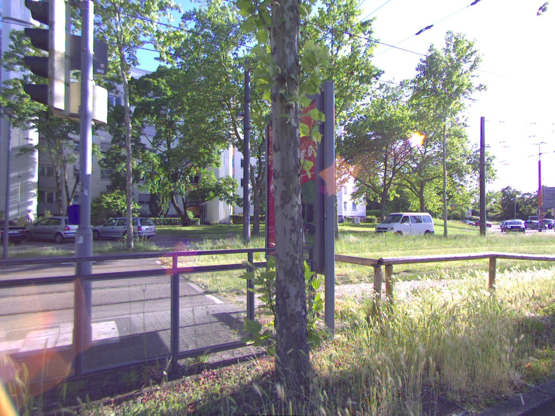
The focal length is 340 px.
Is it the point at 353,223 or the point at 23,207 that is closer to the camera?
the point at 23,207

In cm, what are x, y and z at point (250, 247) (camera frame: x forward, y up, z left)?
(314, -35, 25)

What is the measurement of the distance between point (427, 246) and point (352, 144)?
65.2 ft

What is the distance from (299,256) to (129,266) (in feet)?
22.4

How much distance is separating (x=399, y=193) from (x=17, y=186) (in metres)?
48.0

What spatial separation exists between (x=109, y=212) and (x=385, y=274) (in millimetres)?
35636

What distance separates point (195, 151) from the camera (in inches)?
980

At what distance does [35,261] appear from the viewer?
31.8 ft

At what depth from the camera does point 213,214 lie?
43.1 meters

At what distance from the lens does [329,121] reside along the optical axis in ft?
12.1

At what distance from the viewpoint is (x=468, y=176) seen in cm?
3908

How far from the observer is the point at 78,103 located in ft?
11.5

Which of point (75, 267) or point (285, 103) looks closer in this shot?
point (285, 103)

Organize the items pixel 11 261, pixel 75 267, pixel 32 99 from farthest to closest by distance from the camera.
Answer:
pixel 11 261, pixel 75 267, pixel 32 99

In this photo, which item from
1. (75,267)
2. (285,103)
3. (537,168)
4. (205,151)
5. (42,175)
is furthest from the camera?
(537,168)

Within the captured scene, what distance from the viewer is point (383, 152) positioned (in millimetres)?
34728

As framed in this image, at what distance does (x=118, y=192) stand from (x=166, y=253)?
1171 inches

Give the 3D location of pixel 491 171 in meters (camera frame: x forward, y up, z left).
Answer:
(35.53, 3.64, -22.28)

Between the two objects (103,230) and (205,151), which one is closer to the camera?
(103,230)

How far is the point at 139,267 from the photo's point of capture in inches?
353

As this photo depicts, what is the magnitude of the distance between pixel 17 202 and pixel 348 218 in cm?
4335

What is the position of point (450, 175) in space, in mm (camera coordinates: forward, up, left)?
(32213, 2922, -16322)

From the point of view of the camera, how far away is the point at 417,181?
4142 centimetres
